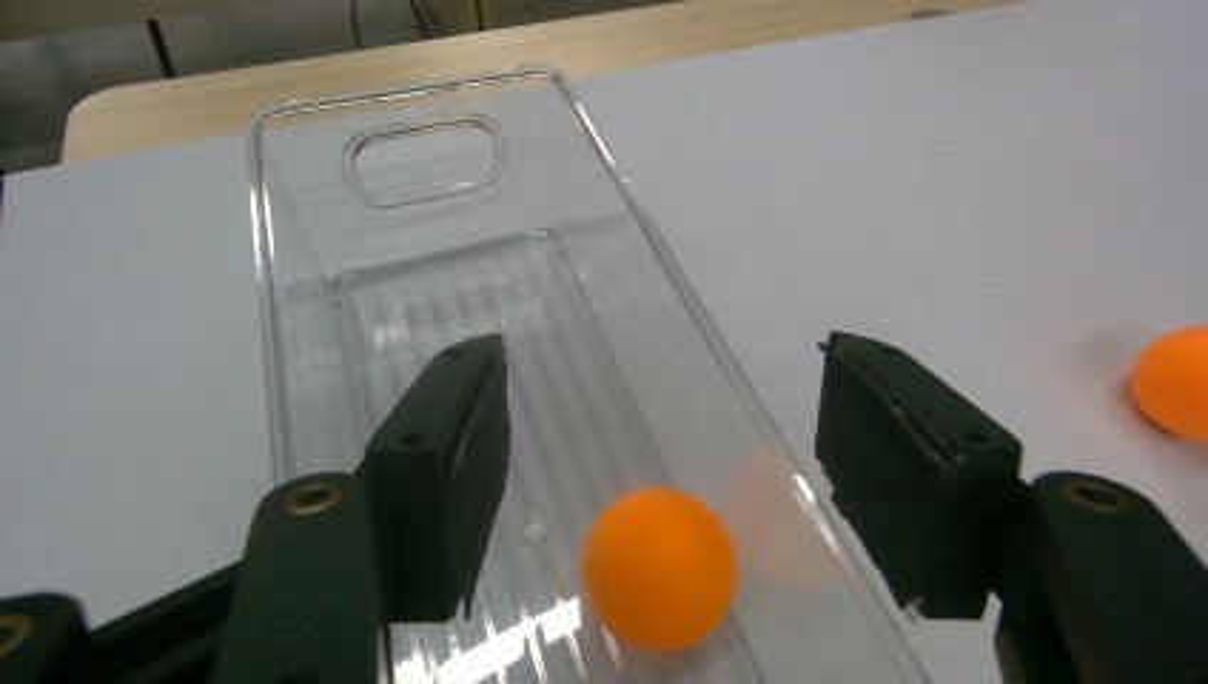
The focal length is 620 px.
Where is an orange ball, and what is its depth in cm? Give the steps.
Pixel: (1172, 363)
Endpoints: (1169, 334), (1169, 431)
Span in the image = 431 - 334 = 97 px
Physical span ≈ 3.4 cm
Depth = focal length × physical span / span in the image = 620 × 3.4 / 97 = 21.7 cm
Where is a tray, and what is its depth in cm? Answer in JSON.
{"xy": [454, 226], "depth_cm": 25.8}
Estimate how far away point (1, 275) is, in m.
0.239
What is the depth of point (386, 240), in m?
0.254
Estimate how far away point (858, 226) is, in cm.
27.9
